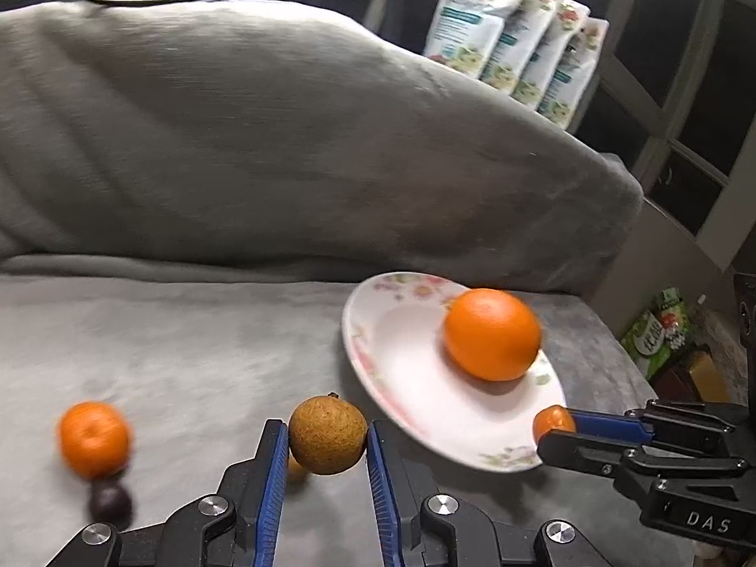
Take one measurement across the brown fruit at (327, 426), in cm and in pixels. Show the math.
True size ≈ 2.6 cm
Endpoints: (325, 395), (331, 474)
Size in pixels = √((331 - 325)² + (474 - 395)²) = 79 px
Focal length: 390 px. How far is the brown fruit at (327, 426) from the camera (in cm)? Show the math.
Distance = focal length × true size / size in pixels = 390 × 2.6 / 79 = 12.8 cm
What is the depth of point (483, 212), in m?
0.320
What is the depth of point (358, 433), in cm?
12.2
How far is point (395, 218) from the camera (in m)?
0.291
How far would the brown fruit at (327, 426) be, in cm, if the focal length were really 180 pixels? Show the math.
Distance = focal length × true size / size in pixels = 180 × 2.6 / 79 = 5.9 cm
